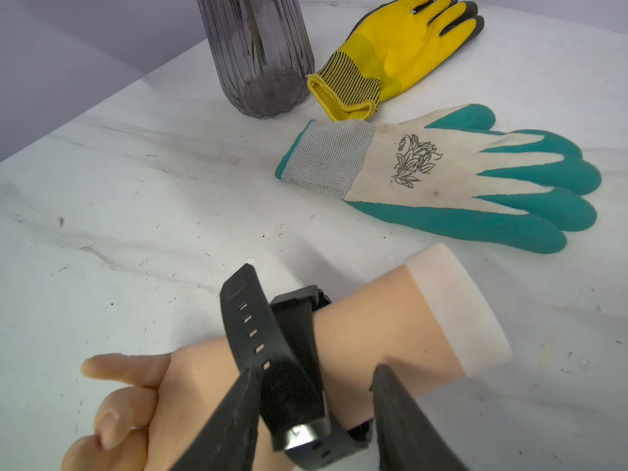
Which has the larger depth value, point (316, 300) or the black rubber-strapped watch at (287, 366)?

point (316, 300)

Find the depth of point (159, 208). [inches] Round it. Digits only.

10

the camera and point (487, 159) less than 3 inches apart?

nope

What's the distance from my viewpoint to point (97, 171), in inches? Round it. Digits only.

11

How much deeper does point (437, 100) sit in the image than point (455, 331), in inches? Round it. Digits only.

7

